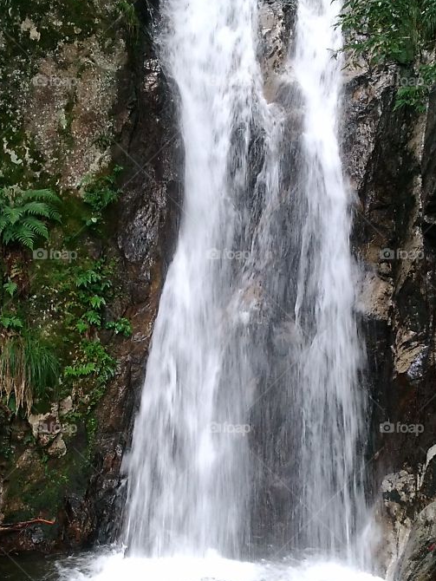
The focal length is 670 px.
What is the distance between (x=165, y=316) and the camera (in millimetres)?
10275

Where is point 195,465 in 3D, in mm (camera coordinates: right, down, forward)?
(-332, 2567, 9540)

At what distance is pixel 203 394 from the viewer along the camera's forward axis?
32.7 ft

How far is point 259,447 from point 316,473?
92cm

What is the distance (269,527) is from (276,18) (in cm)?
906

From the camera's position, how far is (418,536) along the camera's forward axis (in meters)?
7.19

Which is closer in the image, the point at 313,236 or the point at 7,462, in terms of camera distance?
the point at 7,462

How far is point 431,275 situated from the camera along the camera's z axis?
352 inches

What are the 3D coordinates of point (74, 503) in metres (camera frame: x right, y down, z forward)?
(-2.00, 2.97, 8.99)

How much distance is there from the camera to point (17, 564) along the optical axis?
8.12 m

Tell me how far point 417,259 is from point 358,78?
148 inches

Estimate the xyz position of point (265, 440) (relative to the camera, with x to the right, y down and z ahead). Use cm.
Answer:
(71, 223, 971)

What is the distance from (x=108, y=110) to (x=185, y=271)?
2.63 meters

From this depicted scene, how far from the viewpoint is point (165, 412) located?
9.77 m

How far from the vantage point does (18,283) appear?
9.42m

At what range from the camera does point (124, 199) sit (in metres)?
10.3

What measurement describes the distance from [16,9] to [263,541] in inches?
332

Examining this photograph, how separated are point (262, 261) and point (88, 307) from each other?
113 inches

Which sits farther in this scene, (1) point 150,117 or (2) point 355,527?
(1) point 150,117

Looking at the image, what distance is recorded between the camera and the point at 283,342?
10.1 metres
